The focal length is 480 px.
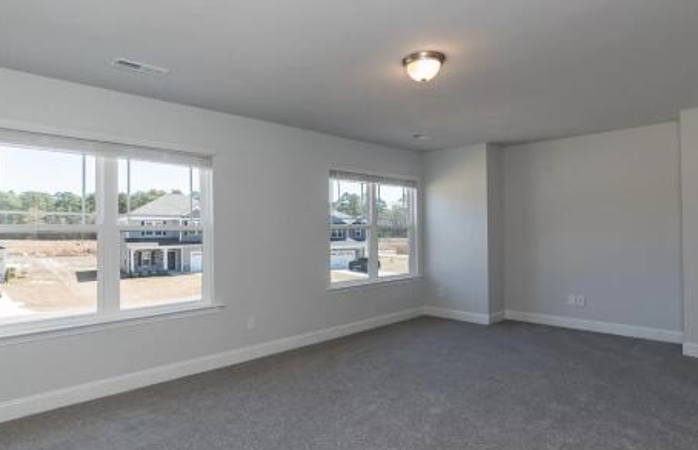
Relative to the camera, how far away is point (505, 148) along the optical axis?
21.7ft

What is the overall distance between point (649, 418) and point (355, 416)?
1.97 metres

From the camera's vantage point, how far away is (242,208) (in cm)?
462

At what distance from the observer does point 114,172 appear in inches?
149

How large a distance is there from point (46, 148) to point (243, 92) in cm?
152

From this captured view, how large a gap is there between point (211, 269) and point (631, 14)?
12.0ft

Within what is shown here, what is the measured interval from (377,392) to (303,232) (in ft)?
6.69

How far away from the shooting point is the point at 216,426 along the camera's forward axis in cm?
309

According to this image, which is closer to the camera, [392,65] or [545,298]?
[392,65]

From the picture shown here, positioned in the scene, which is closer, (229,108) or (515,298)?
(229,108)

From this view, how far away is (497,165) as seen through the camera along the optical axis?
258 inches

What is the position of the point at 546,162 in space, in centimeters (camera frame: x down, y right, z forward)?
(-82, 255, 630)

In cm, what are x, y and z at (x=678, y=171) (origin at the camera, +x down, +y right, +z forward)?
(-59, 357, 534)

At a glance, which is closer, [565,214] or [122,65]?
[122,65]

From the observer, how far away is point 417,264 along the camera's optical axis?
22.6 ft

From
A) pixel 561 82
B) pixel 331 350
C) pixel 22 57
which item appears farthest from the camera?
pixel 331 350

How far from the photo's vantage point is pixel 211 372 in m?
4.24

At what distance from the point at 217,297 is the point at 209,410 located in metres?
1.27

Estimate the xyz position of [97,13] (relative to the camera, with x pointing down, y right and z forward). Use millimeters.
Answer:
(-1114, -1322, 2423)

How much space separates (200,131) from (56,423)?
2563 mm

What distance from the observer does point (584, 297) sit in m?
5.99

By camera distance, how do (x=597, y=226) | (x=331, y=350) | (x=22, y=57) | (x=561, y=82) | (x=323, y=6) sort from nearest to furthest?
(x=323, y=6), (x=22, y=57), (x=561, y=82), (x=331, y=350), (x=597, y=226)

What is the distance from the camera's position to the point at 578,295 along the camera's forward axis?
6.03 meters
